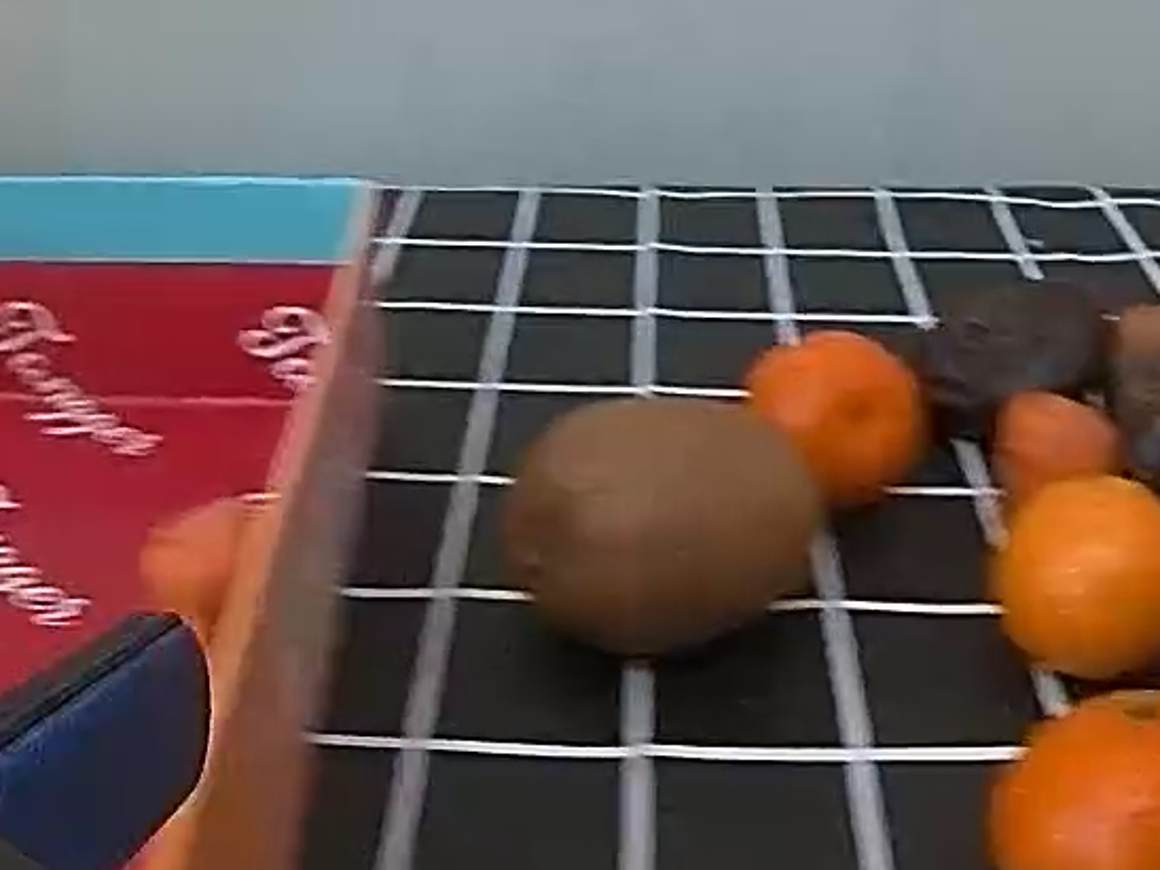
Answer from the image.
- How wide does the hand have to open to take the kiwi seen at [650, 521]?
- 5.9 centimetres.
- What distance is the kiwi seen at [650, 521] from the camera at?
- 27.5 centimetres.
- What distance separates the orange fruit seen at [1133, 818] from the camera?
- 21.1 centimetres.
